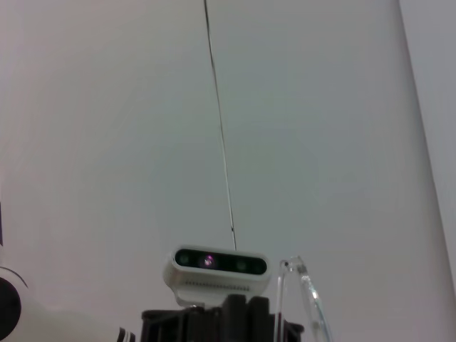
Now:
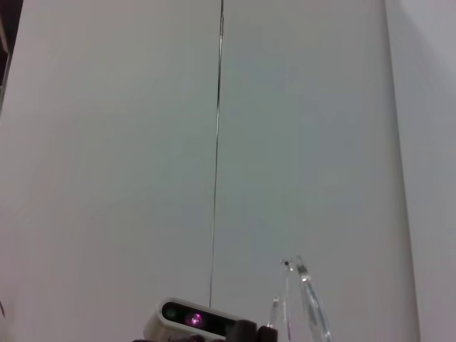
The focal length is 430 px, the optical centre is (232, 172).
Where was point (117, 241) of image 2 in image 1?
[133, 186]
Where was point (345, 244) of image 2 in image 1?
[359, 155]
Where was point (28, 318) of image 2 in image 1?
[64, 269]
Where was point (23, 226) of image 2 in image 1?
[40, 186]
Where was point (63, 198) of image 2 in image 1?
[72, 153]
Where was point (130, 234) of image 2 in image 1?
[144, 178]
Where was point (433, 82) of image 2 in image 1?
out of view
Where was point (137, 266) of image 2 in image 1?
[156, 207]
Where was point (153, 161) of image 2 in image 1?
[153, 102]
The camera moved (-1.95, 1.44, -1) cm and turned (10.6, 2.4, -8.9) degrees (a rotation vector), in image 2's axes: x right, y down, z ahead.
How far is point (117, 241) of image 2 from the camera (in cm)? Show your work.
Same point in image 1: (133, 186)
Lens distortion: small
Without the rotation = (133, 186) rotated by (-10.6, -2.4, 8.9) degrees = (104, 250)
Shift in x = 104 - 117 = -13 px
Pixels from centre = 104 - 232 = -128 px
Depth = (focal length * move right - pixels from centre * move ahead) / shift = (430 * (-1.95) - (-128) * (-1)) / (-13) = (-838.5 - 128) / (-13) = -966.5 / (-13) = 74.3 cm
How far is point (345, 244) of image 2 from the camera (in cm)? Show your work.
Same point in image 1: (359, 155)
Lens distortion: small
Without the rotation = (359, 155) rotated by (-10.6, -2.4, 8.9) degrees = (336, 253)
Shift in x = 336 - 345 = -9 px, too small to triangulate
Depth: about 76.8 cm
